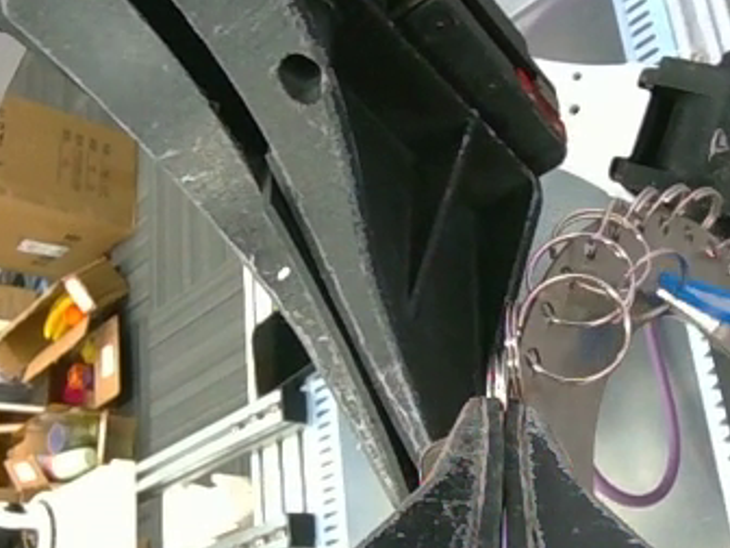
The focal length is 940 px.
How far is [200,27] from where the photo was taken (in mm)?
167

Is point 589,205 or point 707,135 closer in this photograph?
point 707,135

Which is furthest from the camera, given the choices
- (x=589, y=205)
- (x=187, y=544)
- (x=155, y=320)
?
(x=155, y=320)

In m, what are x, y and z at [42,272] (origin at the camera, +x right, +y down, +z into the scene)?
(-0.993, 0.001, 3.135)

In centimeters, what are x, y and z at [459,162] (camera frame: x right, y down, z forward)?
(2.0, -2.3, 19.1)

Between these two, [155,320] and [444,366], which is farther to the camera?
[155,320]

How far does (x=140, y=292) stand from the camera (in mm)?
2922

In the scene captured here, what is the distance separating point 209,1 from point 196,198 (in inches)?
1.37

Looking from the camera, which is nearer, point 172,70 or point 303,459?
point 172,70

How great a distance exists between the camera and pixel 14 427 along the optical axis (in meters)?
2.991

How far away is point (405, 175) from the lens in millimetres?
193

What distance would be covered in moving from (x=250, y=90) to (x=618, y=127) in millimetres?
313

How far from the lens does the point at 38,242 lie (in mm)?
3002

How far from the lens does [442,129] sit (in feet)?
0.640

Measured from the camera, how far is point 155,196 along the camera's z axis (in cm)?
299.5

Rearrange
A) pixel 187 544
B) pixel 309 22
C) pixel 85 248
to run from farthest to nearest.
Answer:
pixel 85 248 > pixel 187 544 > pixel 309 22

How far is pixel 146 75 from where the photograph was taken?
0.174 meters

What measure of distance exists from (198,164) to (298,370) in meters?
0.672

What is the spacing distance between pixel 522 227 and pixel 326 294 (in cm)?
5.2

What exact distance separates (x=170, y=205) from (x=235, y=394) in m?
0.760

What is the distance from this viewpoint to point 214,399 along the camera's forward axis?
96.90 inches

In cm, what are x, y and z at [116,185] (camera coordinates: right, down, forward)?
(-75.7, -27.0, 309.1)

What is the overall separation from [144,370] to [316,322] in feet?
8.881
